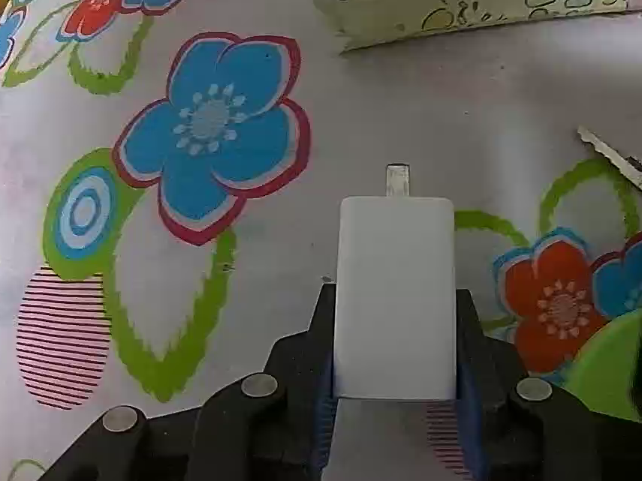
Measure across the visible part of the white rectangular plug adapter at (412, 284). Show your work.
Physical size ≈ 2.5 cm
Edge pixels: (336, 284), (455, 284)
Size in the image = 455 − 336 = 119 px
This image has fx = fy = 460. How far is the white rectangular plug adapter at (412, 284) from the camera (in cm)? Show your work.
Depth = focal length × physical size ÷ size in the image = 460 × 2.5 ÷ 119 = 9.7 cm
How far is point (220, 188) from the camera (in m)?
0.154
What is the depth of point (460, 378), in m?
0.083
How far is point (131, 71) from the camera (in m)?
0.189
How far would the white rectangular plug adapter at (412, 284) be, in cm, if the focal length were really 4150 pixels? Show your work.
Depth = focal length × physical size ÷ size in the image = 4150 × 2.5 ÷ 119 = 87.2 cm
